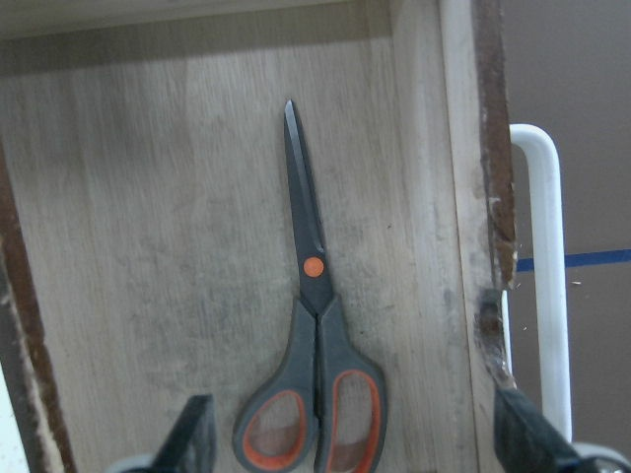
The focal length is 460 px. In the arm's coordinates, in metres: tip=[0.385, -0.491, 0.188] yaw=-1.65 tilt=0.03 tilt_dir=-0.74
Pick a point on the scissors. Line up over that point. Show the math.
Scissors: pixel (313, 326)
Spot straight below the gripper: (340, 342)
Error right in the image ≈ -0.014 m
Error up in the image ≈ 0.008 m
Image right, in the arm's axes = (cos(yaw), sin(yaw)) = (cos(-1.65), sin(-1.65)) = (-0.079, -0.997)
Image up, in the arm's axes = (-sin(yaw), cos(yaw)) = (0.997, -0.079)
Move = error right * image right + error up * image up = -0.014 * (-0.079, -0.997) + 0.008 * (0.997, -0.079) = (0.009, 0.013) m
Goal = tip + move = (0.385, -0.491) + (0.009, 0.013) = (0.394, -0.478) m
Distance to move = sqrt(0.009^2 + 0.013^2) = 0.016 m
Lined up before the move (within 0.02 m)? 0.016 < 0.02, so yes
